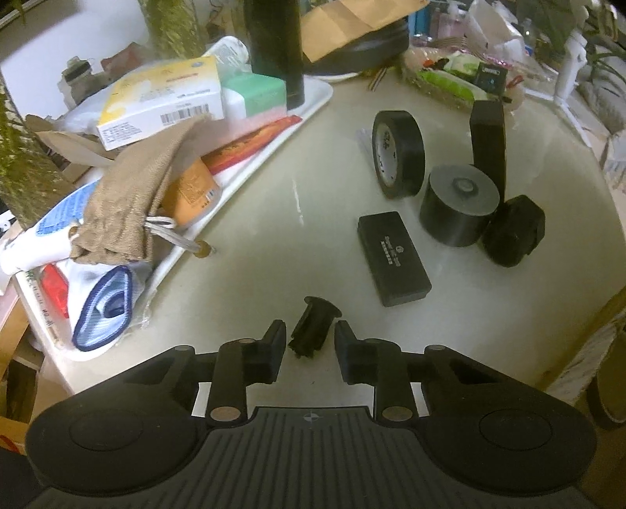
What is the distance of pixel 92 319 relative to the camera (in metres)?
0.14

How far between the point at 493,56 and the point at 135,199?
72.4 cm

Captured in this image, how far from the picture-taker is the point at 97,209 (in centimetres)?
15.7

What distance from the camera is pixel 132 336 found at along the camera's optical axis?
0.601 ft

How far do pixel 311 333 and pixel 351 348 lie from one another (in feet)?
0.22

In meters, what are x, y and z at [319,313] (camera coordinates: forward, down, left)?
(0.168, 0.031, -0.005)

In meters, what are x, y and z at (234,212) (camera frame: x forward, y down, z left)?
(0.243, -0.042, 0.065)

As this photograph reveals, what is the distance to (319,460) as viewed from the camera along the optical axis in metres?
0.05

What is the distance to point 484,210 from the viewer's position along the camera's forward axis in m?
0.18

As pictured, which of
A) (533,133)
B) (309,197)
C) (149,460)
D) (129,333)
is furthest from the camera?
(533,133)

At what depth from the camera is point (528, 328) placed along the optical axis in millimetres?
169

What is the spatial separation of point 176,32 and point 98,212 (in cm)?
28.1

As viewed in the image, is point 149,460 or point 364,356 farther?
point 364,356

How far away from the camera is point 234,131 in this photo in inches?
10.32

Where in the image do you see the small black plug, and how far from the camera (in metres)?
(312, 327), 0.165 metres

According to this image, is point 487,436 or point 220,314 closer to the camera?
point 487,436

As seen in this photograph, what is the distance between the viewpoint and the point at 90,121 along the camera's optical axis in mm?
219

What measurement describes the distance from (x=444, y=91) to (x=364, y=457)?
43.7 cm
